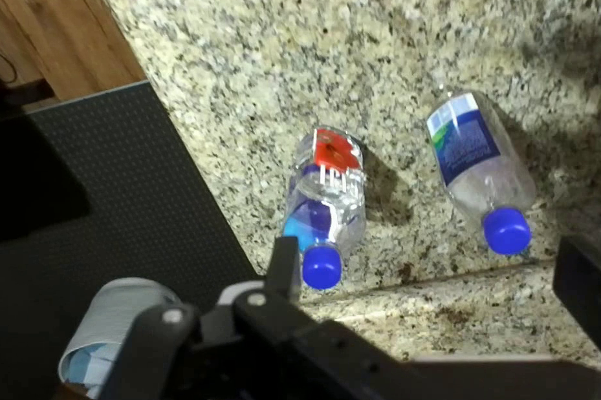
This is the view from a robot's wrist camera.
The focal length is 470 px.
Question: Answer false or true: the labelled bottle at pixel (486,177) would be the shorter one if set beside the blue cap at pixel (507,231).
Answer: false

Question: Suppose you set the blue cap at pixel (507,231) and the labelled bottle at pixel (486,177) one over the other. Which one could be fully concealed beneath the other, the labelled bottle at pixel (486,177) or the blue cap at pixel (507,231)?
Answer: the blue cap

